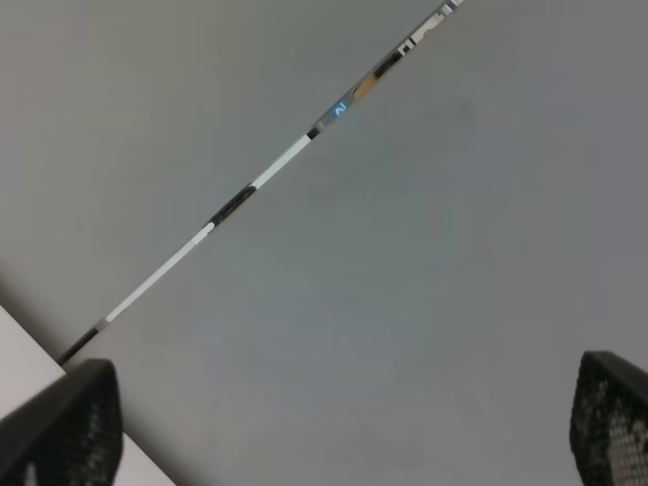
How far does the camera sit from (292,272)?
0.39 meters

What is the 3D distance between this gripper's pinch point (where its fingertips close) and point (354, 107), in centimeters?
26.3

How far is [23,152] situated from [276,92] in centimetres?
18.2

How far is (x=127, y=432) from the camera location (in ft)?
1.57

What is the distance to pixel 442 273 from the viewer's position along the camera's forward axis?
384mm

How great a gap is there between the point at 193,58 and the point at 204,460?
0.963 ft

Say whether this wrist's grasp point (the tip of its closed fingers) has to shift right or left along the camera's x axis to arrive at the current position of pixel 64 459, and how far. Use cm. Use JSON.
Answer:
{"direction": "left", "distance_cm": 4.4}

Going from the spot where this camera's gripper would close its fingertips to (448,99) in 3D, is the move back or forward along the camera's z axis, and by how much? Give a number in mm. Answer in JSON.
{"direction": "forward", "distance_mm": 227}

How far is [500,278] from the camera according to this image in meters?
0.38

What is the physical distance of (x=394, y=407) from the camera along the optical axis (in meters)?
0.41

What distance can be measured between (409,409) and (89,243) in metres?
0.24

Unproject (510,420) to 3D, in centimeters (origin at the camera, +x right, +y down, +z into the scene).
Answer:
(12.4, 11.4, 40.4)

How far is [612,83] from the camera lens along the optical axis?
1.083ft

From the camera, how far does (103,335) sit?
44.8 cm

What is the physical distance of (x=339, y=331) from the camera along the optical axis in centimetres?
40.2

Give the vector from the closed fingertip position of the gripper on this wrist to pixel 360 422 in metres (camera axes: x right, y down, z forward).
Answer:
(0.022, 0.089, 0.298)

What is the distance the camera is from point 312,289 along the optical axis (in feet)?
1.30

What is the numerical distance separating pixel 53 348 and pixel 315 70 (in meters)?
0.29

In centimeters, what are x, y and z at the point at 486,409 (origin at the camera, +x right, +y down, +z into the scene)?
(10.8, 10.7, 40.4)

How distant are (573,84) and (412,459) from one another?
0.26 m

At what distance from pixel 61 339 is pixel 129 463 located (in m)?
0.10

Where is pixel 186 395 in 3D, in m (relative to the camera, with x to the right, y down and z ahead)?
(-0.099, 0.109, 0.450)
